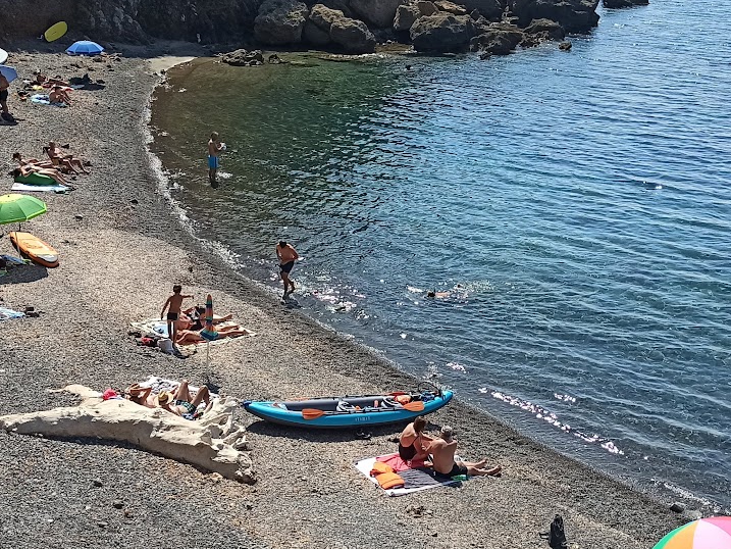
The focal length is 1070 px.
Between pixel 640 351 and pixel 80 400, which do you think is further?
pixel 640 351

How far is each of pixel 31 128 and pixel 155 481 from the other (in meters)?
26.2

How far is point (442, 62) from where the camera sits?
61491mm

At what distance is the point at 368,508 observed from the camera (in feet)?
61.0

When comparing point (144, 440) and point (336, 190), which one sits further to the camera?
point (336, 190)

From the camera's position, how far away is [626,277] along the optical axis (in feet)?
102

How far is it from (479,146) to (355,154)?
5.65 meters

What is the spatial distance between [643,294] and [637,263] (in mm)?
2427

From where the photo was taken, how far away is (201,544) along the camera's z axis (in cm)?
1651

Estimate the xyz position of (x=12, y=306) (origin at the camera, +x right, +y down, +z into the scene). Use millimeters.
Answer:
(-8302, 757, 25175)

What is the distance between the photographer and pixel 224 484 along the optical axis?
60.8 feet

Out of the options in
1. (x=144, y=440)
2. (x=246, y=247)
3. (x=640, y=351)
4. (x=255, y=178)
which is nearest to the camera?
(x=144, y=440)

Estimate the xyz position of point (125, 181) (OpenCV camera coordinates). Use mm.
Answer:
(-8326, -3237, 37240)

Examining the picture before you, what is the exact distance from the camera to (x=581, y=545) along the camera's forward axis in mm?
18391

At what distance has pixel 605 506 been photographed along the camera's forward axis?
793 inches

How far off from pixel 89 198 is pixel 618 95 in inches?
1224

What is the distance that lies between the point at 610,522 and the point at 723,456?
381 cm

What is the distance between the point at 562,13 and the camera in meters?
72.9

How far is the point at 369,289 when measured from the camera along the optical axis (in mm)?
30092

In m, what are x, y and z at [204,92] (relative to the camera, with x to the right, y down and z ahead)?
(-7.66, -8.64, 51.03)

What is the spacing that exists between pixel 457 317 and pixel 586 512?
9.31 metres

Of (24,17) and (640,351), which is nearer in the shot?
(640,351)

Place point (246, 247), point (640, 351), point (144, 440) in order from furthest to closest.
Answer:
point (246, 247) → point (640, 351) → point (144, 440)
